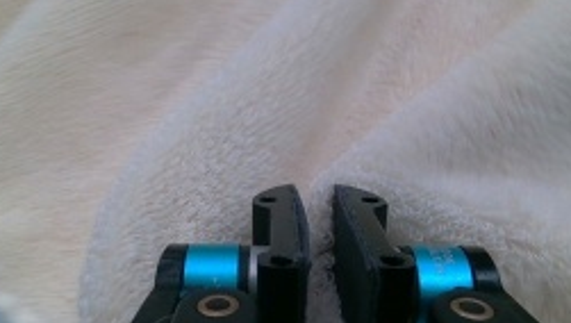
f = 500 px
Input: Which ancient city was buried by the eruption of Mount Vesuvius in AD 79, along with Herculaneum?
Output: Pompeii
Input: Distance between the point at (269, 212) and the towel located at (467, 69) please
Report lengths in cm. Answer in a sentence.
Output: As the crow flies, the point at (269, 212) to the towel located at (467, 69) is 10.2 cm.
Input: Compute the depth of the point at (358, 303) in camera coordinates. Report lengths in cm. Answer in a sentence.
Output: Judging by eye, the point at (358, 303) is 8.6 cm from the camera.
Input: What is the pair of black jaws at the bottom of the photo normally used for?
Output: Gripping and picking up objects
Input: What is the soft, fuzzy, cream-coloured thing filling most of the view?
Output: A plush blanket or towel
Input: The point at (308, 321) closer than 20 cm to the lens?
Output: Yes.
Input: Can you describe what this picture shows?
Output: A black gripper with shiny blue parts is held over a soft, pale, folded fabric.
